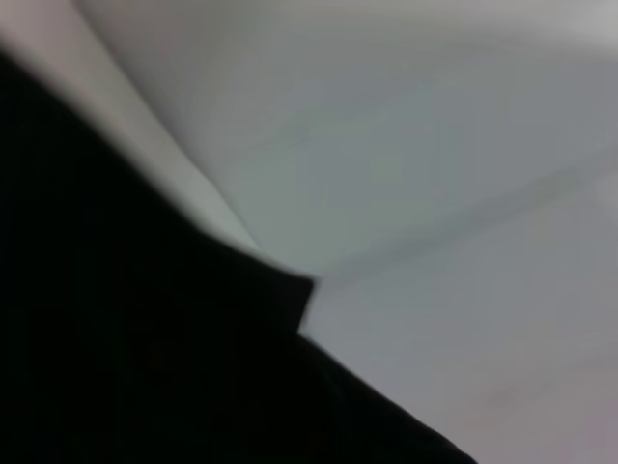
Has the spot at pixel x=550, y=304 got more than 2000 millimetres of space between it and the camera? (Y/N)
N

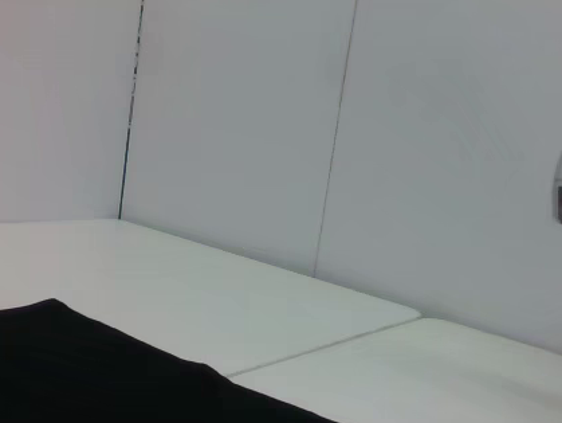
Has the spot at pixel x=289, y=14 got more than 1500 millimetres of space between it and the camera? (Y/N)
N

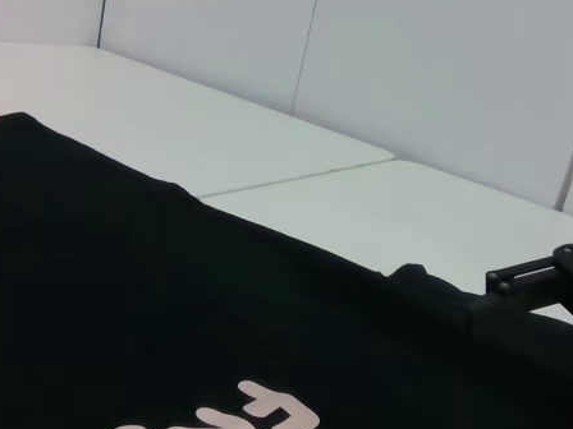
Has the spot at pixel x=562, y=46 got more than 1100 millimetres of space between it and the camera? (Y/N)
N

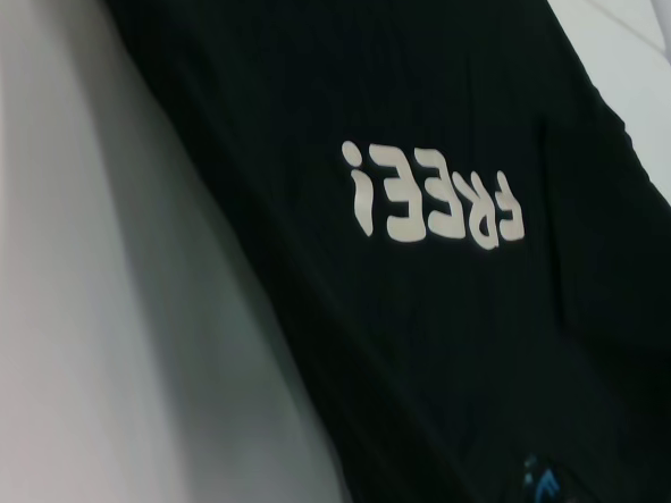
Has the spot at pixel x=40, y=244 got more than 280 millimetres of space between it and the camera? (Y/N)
N

